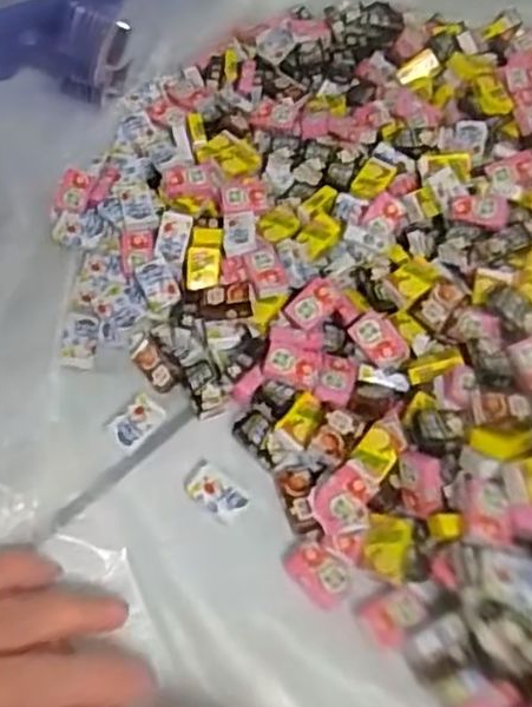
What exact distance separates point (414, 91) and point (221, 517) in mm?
284

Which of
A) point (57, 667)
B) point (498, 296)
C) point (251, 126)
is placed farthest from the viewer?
point (251, 126)

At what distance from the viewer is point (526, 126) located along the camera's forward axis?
0.47 metres

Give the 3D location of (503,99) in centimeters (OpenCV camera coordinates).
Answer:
(14.0, -15.1, 46.5)

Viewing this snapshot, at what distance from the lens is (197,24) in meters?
0.50

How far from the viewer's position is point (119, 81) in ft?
1.53

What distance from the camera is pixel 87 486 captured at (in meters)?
0.36

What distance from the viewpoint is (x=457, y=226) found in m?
0.42

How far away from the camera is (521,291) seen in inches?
15.77

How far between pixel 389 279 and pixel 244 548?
0.14 metres

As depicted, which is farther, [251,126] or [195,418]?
[251,126]

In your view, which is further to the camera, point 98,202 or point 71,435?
point 98,202

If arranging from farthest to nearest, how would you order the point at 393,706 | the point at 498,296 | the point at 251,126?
the point at 251,126, the point at 498,296, the point at 393,706

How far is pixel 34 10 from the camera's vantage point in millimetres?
434

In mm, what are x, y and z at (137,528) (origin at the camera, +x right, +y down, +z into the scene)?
(-57, 74, 361)

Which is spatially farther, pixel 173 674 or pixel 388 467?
pixel 388 467

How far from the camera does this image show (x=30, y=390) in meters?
0.38

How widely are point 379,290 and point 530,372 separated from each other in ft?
0.26

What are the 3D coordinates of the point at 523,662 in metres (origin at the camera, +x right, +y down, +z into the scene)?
(0.095, 0.113, 0.343)

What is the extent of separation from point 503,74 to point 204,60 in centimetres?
18.4

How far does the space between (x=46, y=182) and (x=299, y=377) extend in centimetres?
18.2

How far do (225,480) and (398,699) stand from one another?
0.11 meters

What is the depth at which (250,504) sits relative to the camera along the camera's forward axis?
37.3 cm
